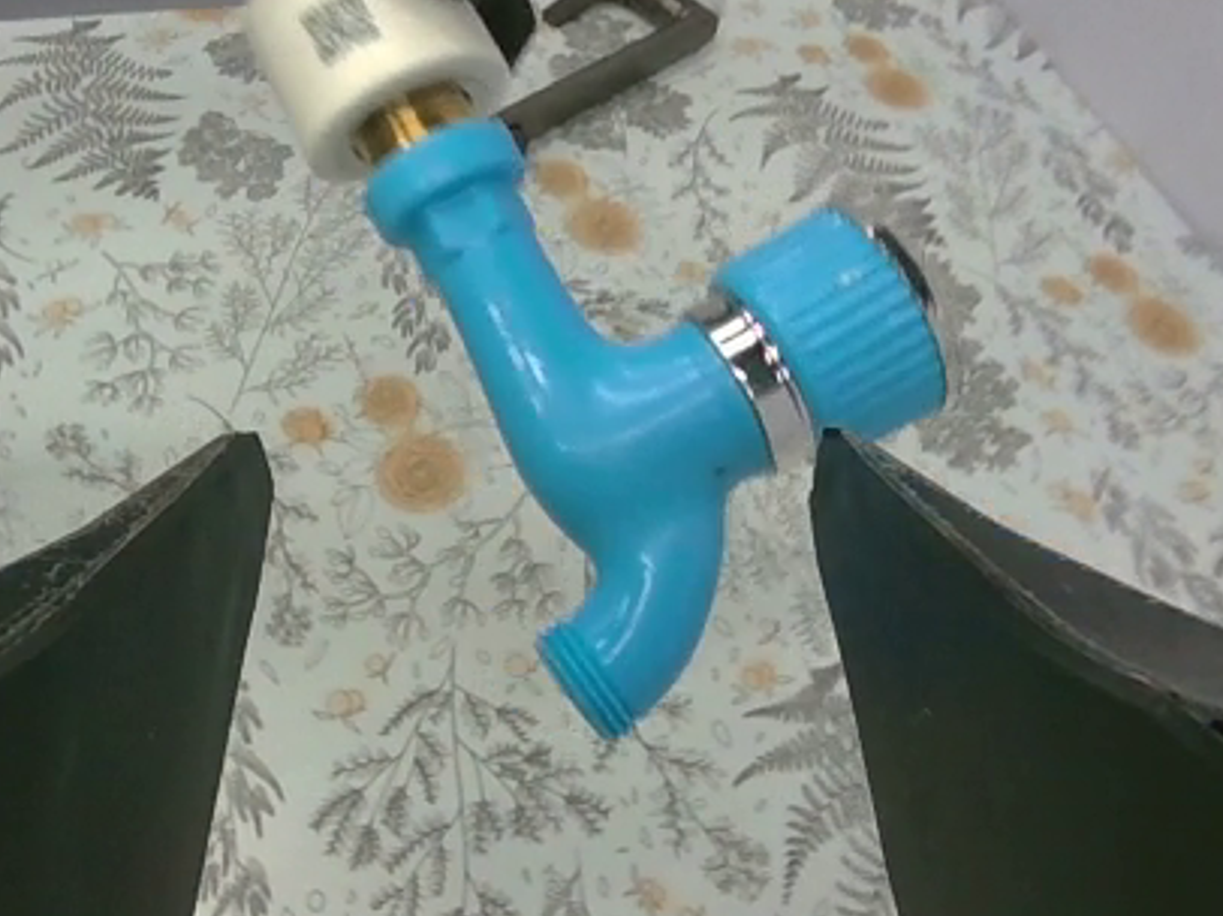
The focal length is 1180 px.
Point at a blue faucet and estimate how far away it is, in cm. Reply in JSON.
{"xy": [631, 435], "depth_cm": 17.8}
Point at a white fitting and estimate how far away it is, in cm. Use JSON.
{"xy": [350, 34], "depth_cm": 18.4}
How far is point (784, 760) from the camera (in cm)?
44.8
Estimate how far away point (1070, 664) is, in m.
0.08
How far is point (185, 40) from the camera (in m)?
0.68
